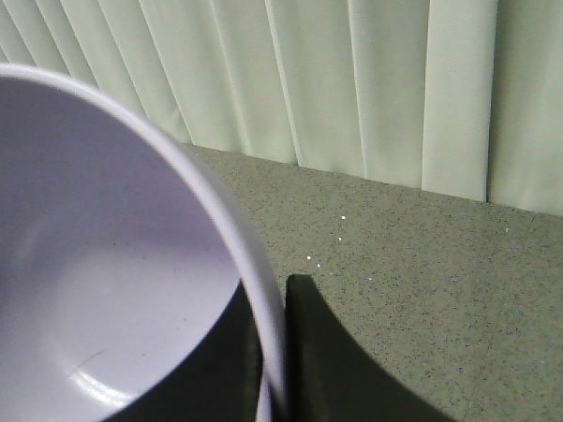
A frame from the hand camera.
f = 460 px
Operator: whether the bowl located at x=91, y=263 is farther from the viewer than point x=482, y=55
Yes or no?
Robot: no
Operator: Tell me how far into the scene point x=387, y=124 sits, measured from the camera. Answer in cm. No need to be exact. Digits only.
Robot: 68
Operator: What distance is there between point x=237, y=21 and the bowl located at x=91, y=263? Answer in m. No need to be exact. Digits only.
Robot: 0.63
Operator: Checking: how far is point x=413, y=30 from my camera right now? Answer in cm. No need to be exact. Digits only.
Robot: 59
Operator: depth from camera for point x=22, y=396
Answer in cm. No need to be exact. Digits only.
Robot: 15
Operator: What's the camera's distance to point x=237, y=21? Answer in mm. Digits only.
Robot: 710
